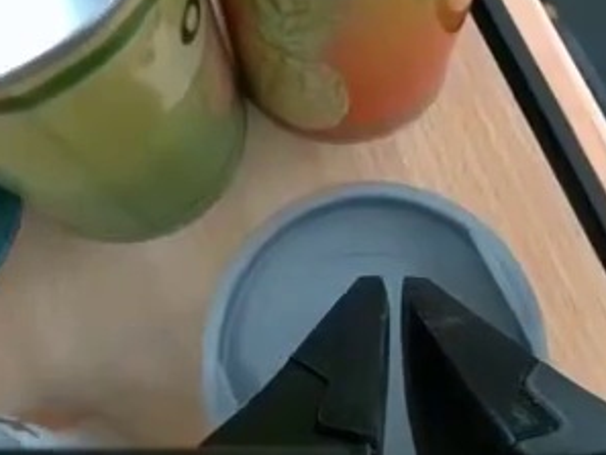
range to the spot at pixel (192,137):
15.2 cm.
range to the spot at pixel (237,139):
18.4 cm.
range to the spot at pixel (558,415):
6.2 cm.
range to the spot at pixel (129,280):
19.3 cm.
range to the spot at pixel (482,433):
6.4 cm.
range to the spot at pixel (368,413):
6.5 cm.
